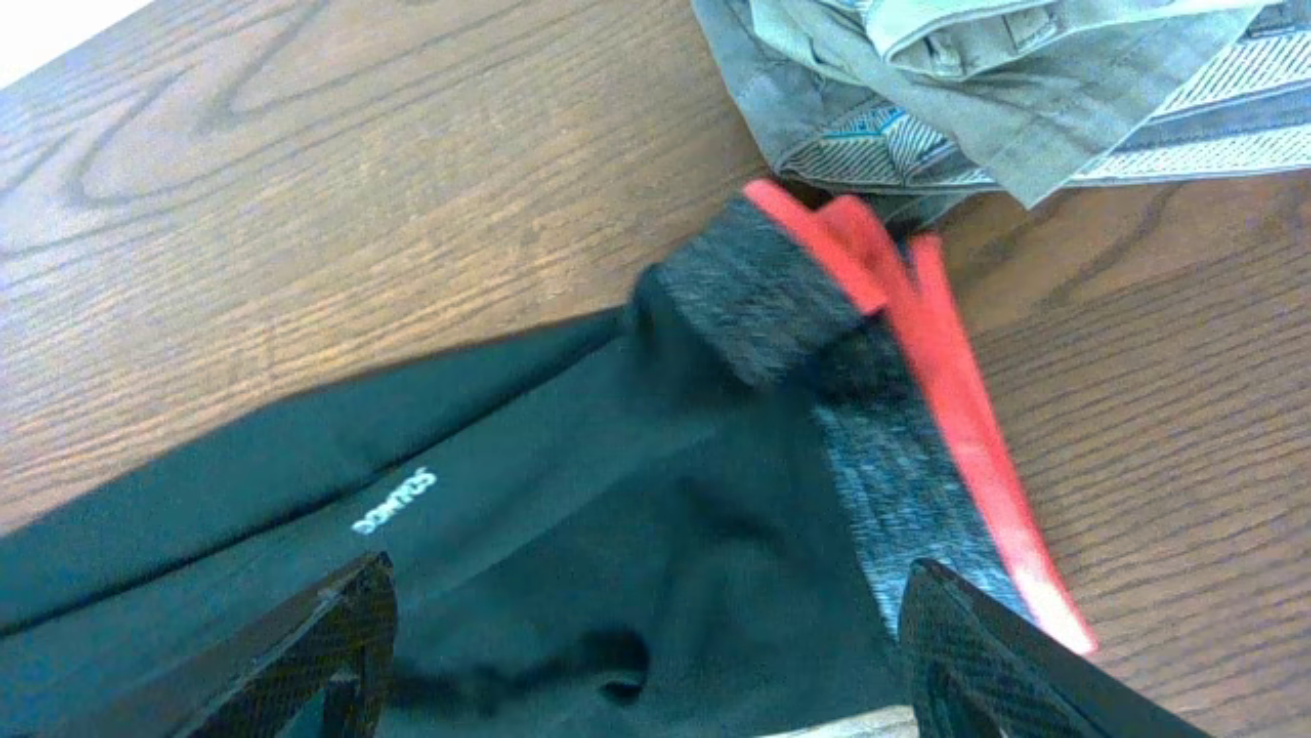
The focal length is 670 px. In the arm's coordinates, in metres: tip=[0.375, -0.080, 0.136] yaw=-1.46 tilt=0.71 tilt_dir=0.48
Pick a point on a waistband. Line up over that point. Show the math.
Waistband: at (963, 390)
Going straight down, the gripper lands at: (773, 560)
Gap right in the image ≈ 0.061 m
Gap up in the image ≈ 0.052 m
Image right, in the arm's axes = (cos(yaw), sin(yaw)) = (cos(-1.46), sin(-1.46)) = (0.111, -0.994)
Image up, in the arm's axes = (-sin(yaw), cos(yaw)) = (0.994, 0.111)
Move = gap right * image right + gap up * image up = 0.061 * (0.111, -0.994) + 0.052 * (0.994, 0.111) = (0.058, -0.055) m
New position = tip + move = (0.375, -0.080) + (0.058, -0.055) = (0.433, -0.135) m
Length of the move = sqrt(0.058^2 + (-0.055)^2) = 0.080 m
Lined up before moving (within 0.02 m)? 0.080 >= 0.02, so no
